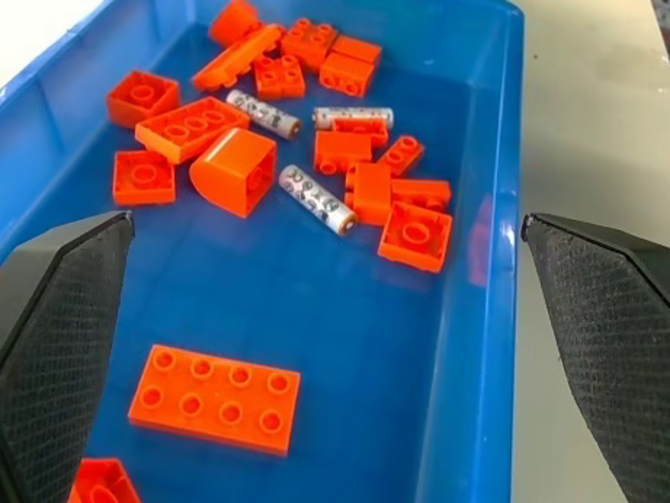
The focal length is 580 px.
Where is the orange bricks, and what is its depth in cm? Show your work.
Pixel: (217, 387)
Opposite edges: (138, 382), (294, 414)
Span in pixels = sqrt((294 - 138)^2 + (414 - 382)^2) = 159 px
True span: about 5.9 cm
Distance from the camera = focal length * true span / span in pixels = 580 * 5.9 / 159 = 21.5 cm
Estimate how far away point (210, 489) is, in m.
0.200
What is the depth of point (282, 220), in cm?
28.4
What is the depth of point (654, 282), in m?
0.070
